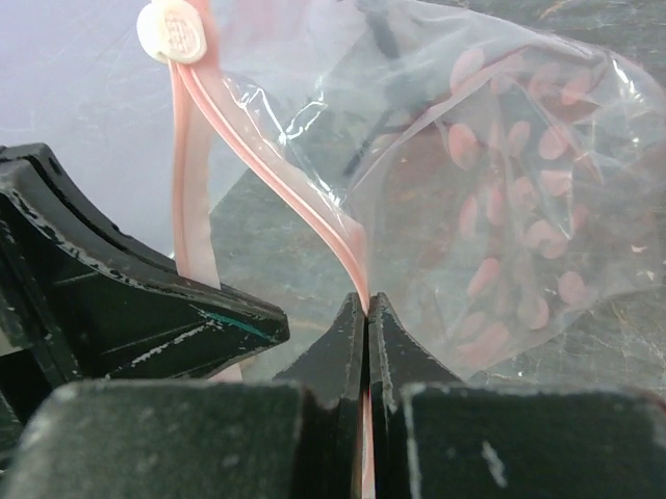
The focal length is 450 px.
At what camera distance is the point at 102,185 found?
0.619 m

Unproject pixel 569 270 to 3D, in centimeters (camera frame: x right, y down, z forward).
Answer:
(20.0, 1.8, 36.3)

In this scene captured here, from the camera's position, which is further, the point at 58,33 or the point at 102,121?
the point at 102,121

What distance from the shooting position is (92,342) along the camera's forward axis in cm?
16.6

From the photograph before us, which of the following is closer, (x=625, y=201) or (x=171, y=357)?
(x=171, y=357)

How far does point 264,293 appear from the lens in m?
0.513

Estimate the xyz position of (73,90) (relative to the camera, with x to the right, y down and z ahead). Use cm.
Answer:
(-30.7, -18.9, 56.1)

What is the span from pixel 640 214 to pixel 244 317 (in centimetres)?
34.7

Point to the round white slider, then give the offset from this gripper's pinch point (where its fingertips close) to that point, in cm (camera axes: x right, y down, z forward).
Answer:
(173, 31), offset (-5.5, -7.7, -2.2)

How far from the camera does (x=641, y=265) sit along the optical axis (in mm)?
336

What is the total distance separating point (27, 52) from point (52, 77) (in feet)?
0.103

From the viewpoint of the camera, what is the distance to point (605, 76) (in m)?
0.445

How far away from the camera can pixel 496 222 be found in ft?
1.368

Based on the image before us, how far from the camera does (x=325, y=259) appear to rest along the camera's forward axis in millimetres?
498

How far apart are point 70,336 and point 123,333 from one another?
0.059 feet

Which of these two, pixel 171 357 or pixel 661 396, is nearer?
pixel 171 357

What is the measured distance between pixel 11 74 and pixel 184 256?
1.587 feet

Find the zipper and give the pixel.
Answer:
[278,177]

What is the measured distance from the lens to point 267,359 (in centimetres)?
46.1
